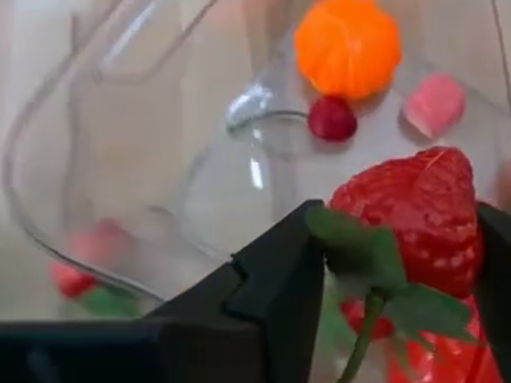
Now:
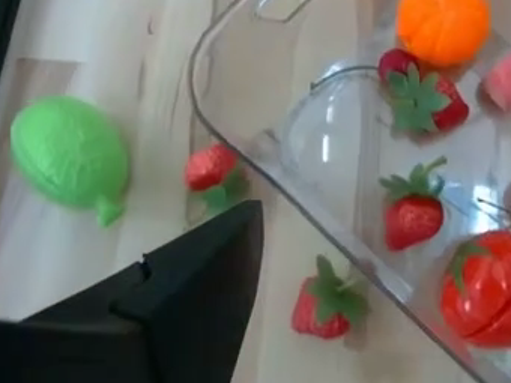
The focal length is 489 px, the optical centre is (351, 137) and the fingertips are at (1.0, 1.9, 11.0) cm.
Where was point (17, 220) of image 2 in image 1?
out of view
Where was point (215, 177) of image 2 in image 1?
[87, 280]
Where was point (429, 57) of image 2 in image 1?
[340, 92]
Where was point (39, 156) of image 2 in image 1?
out of view
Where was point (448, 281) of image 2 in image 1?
[392, 359]
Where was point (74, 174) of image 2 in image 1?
out of view
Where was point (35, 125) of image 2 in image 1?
out of view
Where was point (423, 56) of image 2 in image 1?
[332, 91]
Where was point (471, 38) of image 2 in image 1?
[384, 63]
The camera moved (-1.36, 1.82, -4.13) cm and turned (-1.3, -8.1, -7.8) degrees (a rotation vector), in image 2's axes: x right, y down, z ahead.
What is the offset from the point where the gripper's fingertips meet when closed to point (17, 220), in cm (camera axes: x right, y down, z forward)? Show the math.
Same point in image 1: out of view, so can't triangulate
Depth by eye: about 28.1 cm
Right of the camera: about -19.5 cm
Down from the camera: about 4.8 cm
Offset = (right, down, depth) - fingertips = (-19.5, 4.8, 28.1) - (1.0, 1.9, 11.0) = (-20.5, 2.9, 17.1) cm
If I closed now, would that point be between the fingertips? no
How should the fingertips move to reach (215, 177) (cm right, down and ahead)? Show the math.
Same point in image 1: (87, 280)
Lens distortion: small
With the camera's turn undone = (87, 280) rotated by (1.3, 8.1, 7.8) degrees = (157, 229)
Disparity in x = 157 - 215 = -58 px
Pixels from centre = 157 - 351 = -194 px
Depth = (focal length * move right - pixels from centre * move ahead) / disparity = (489 * (-1.36) - (-194) * (-4.13)) / (-58) = (-665.04 - 801.22) / (-58) = -1466.26 / (-58) = 25.3 cm
Right of the camera = (x - centre x) * depth / focal length = (215 - 351) * 25.3 / 489 = -7.0 cm
Down from the camera = (y - centre y) * depth / focal length = (177 - 137) * 25.3 / 489 = 2.1 cm
Offset = (right, down, depth) - fingertips = (-7.0, 2.1, 25.3) - (1.0, 1.9, 11.0) = (-8.0, 0.2, 14.3) cm
If I closed now, would that point be between the fingertips? no
